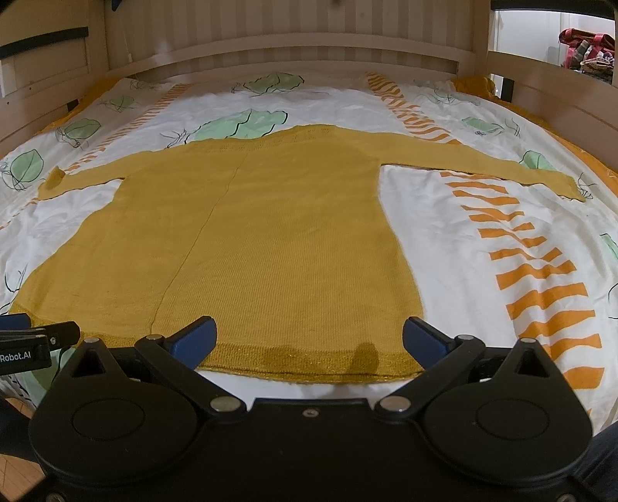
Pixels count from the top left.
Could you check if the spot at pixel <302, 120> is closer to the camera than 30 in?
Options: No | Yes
Yes
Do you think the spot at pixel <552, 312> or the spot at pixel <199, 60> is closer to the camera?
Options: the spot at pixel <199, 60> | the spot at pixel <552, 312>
the spot at pixel <552, 312>
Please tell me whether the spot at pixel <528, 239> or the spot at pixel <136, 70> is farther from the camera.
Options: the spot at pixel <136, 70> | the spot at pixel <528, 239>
the spot at pixel <136, 70>
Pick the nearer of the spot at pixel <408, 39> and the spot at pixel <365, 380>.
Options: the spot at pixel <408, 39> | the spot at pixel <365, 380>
the spot at pixel <365, 380>
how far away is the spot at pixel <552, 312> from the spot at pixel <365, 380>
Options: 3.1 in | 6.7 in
6.7 in
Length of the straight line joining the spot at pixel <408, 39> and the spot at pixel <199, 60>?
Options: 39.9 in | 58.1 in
39.9 in
